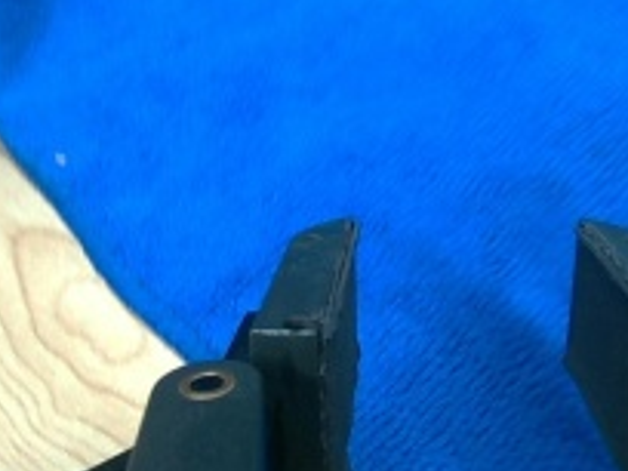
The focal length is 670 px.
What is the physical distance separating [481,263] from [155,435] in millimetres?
86

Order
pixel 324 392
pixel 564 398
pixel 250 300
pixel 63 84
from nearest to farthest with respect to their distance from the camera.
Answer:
1. pixel 324 392
2. pixel 564 398
3. pixel 250 300
4. pixel 63 84

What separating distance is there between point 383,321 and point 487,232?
0.029 m

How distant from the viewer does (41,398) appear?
13.8cm

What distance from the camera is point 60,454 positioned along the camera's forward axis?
13.1 cm

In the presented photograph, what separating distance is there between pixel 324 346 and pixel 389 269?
6.6 centimetres

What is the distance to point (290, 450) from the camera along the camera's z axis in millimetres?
73

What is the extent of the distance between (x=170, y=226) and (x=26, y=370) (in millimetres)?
40

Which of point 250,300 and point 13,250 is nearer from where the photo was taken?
point 250,300

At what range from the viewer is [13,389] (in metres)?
0.140

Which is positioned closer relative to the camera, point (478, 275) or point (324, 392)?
point (324, 392)

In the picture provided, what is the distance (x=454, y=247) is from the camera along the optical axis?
13.6 cm

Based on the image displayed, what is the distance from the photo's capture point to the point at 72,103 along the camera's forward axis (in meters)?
0.175

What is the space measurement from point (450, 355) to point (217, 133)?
3.02 inches

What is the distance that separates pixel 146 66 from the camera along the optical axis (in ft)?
0.583

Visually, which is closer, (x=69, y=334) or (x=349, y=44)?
(x=69, y=334)

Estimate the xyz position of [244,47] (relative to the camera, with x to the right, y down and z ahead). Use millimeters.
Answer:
(-17, -48, 176)

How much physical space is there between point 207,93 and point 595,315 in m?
0.115

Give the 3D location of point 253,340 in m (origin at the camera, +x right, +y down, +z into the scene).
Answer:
(-0.006, 0.011, 0.072)

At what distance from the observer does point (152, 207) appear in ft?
0.506

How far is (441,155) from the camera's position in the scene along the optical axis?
148 millimetres

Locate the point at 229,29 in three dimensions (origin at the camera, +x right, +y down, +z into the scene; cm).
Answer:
(-2.2, -5.4, 18.0)

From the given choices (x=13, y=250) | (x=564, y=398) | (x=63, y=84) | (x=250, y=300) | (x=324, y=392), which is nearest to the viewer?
(x=324, y=392)
